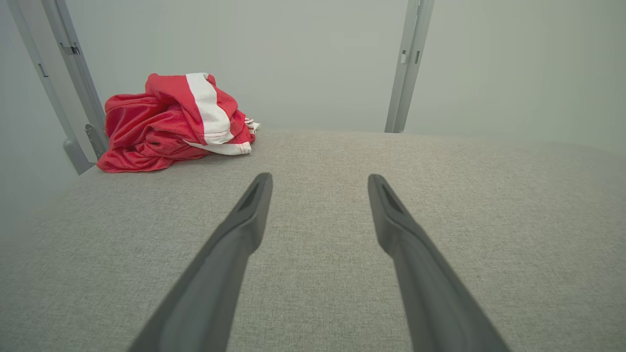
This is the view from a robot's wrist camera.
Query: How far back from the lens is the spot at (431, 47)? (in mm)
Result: 700 millimeters
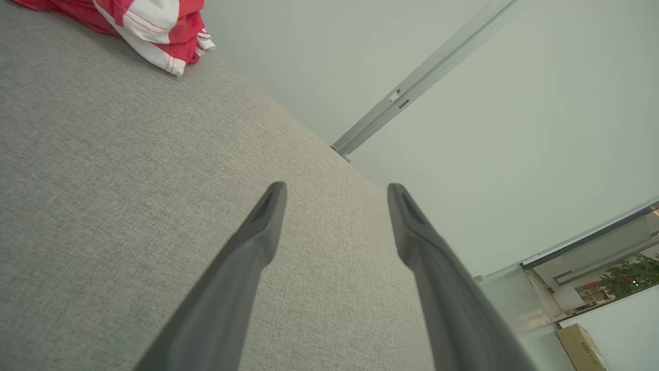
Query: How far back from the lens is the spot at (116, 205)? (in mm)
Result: 164 millimeters
